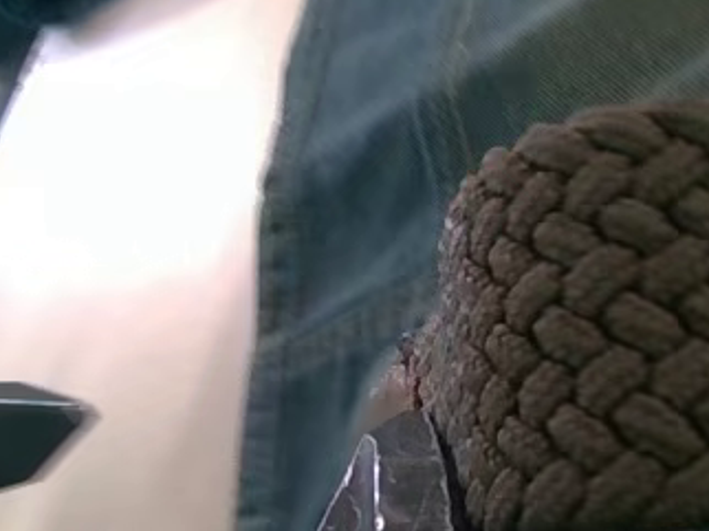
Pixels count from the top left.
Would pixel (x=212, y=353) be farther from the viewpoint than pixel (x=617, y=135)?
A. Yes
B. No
A. Yes
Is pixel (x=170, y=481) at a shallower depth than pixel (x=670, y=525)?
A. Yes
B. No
B. No
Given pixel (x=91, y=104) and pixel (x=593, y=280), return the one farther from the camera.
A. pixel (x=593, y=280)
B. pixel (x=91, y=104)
B. pixel (x=91, y=104)
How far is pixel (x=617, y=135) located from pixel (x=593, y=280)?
1.1 cm
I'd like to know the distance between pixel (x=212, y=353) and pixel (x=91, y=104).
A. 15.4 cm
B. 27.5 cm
B. 27.5 cm
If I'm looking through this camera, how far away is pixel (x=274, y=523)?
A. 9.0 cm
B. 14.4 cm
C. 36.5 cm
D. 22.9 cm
D. 22.9 cm
